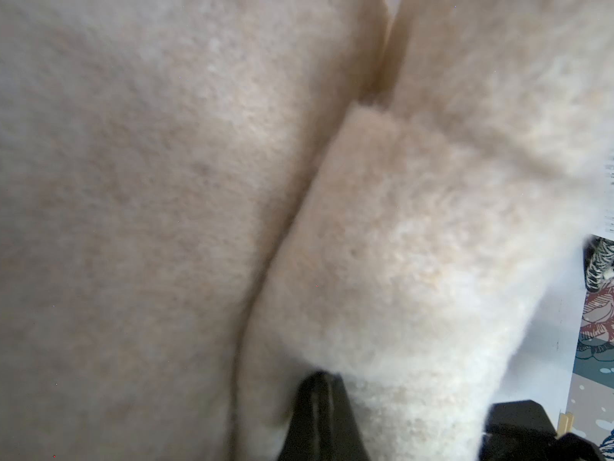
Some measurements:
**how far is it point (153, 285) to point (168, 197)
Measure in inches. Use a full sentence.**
A string stretched from point (153, 285) to point (168, 197) would measure 1 inch.

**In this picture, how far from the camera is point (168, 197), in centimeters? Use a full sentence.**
Point (168, 197) lies at roughly 7 centimeters from the camera.

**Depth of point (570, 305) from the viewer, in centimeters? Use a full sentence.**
Point (570, 305) appears at a camera distance of 45 centimeters.

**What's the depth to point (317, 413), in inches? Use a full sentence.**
Point (317, 413) has a depth from the camera of 3 inches.

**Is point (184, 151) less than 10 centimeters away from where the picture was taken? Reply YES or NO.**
YES

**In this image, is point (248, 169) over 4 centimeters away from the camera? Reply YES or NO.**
YES

